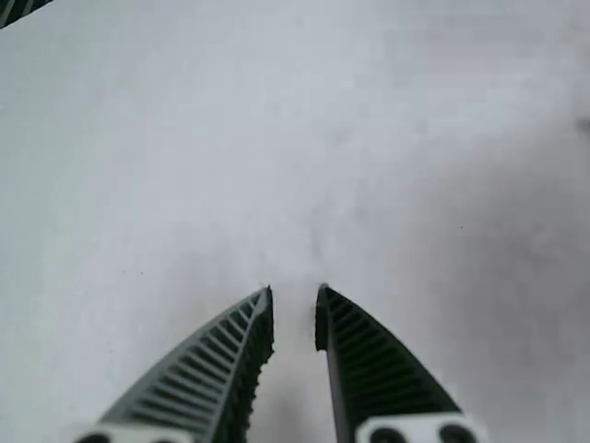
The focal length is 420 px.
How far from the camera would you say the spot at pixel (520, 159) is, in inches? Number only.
6.0
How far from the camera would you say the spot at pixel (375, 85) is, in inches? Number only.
7.6
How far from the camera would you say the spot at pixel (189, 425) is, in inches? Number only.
3.0
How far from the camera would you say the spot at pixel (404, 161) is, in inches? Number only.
6.8
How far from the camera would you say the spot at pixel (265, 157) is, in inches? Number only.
8.1
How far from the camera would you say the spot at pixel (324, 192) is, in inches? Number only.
7.2
